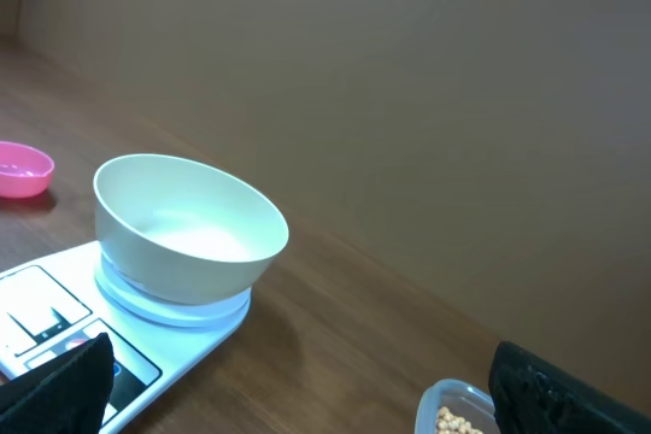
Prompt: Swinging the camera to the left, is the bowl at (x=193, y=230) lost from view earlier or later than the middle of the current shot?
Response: later

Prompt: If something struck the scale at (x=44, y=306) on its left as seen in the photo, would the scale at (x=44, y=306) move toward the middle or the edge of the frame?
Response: the middle

